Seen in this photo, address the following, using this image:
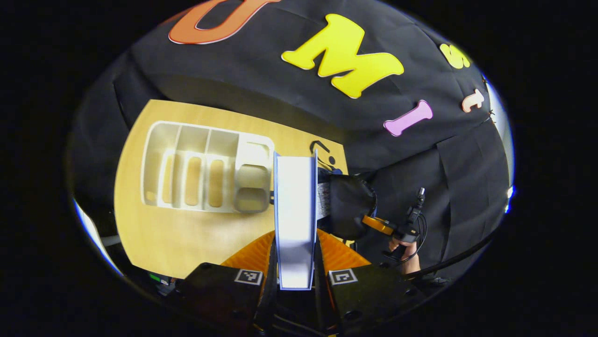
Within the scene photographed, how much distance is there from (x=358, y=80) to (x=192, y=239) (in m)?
0.83

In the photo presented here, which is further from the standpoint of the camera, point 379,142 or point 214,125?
point 379,142

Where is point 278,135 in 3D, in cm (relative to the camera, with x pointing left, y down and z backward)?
(8.6, -18.1, -67.1)

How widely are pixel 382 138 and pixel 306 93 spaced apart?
1.608 feet

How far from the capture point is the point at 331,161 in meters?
0.84

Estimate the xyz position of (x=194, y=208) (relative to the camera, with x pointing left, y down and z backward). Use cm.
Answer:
(32.7, 13.7, -38.0)

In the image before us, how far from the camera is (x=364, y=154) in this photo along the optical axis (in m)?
0.85

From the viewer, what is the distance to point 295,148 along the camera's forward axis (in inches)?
28.22

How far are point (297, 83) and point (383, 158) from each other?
720 millimetres

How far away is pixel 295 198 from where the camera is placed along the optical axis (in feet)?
0.41

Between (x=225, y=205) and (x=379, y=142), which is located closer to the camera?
(x=225, y=205)

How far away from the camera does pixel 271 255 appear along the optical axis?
0.10 m

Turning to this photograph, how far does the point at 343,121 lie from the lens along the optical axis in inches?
25.91

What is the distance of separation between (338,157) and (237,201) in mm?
710

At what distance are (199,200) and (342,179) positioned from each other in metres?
0.51

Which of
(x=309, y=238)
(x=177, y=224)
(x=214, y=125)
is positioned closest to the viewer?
(x=309, y=238)

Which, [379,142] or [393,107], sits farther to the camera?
[379,142]

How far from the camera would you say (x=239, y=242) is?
0.43 m

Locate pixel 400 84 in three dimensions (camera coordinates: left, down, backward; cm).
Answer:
(-39.7, -37.5, -37.3)

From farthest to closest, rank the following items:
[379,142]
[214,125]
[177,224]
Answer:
[379,142] → [214,125] → [177,224]

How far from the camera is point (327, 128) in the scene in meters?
0.72

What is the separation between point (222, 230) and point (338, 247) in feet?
1.46

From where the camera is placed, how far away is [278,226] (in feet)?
0.40
